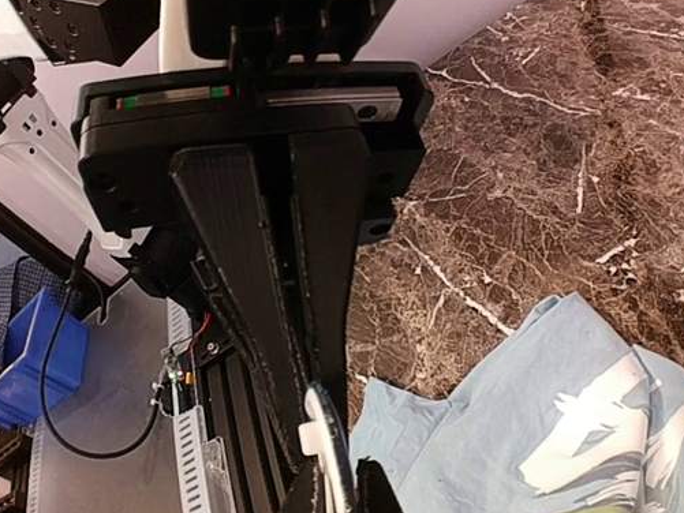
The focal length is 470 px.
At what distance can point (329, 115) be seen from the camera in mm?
120

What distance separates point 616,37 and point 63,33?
57.5cm

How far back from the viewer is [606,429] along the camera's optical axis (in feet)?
0.734

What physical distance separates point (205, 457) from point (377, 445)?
0.202 metres

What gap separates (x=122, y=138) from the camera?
0.104m

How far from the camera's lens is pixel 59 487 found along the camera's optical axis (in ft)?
1.748

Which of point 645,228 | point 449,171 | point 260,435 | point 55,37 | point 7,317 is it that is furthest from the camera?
point 7,317

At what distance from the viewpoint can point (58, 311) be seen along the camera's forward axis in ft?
2.227

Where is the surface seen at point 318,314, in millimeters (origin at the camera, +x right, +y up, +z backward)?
(-5, -13, -107)

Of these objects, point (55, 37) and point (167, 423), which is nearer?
point (55, 37)

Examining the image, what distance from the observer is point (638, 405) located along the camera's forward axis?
0.735 feet

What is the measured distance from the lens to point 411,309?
0.415 meters

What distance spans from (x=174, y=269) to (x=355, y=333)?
8.10 inches

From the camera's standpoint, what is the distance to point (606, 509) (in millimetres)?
173

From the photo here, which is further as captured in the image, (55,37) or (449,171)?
(449,171)

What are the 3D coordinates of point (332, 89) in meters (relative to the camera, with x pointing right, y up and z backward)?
(-0.003, 0.047, -0.127)

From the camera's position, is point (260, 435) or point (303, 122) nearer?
point (303, 122)

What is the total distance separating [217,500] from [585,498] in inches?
13.15

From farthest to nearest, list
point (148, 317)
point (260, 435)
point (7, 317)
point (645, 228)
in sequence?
point (7, 317) > point (148, 317) > point (260, 435) > point (645, 228)

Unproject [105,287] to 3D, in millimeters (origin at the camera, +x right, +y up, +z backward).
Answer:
(-422, -57, -763)

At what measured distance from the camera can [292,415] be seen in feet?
0.345

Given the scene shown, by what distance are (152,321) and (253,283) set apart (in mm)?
593

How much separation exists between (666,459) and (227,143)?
0.264 meters
